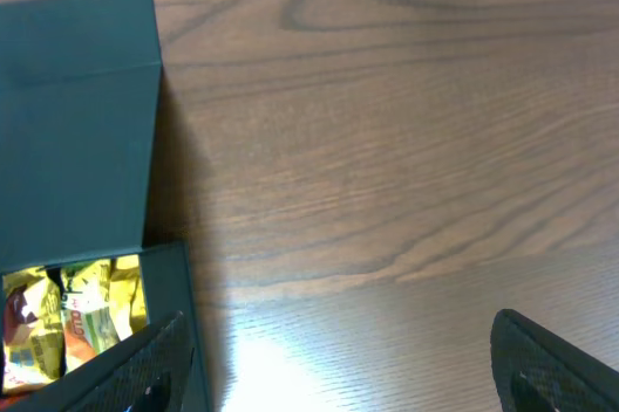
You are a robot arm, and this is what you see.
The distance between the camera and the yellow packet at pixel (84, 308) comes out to 32 cm.
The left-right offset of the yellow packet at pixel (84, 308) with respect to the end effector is 21 cm left.
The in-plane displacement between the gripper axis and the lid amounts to 25 cm left and 4 cm up.
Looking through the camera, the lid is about 35 cm away.
